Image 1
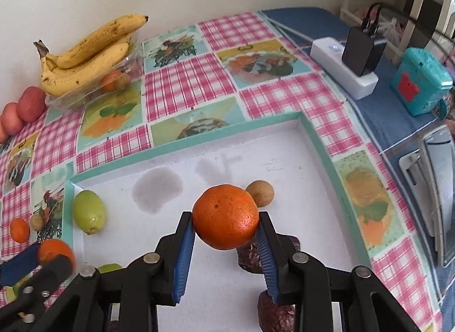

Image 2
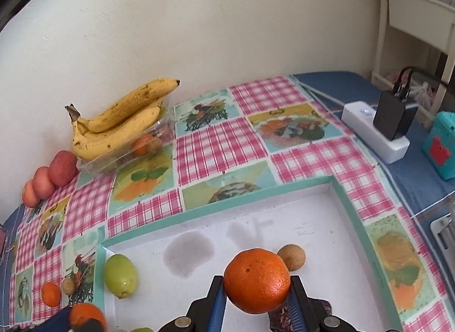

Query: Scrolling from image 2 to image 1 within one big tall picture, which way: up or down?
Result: Down
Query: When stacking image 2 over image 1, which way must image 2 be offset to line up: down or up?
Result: Up
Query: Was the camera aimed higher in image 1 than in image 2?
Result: No
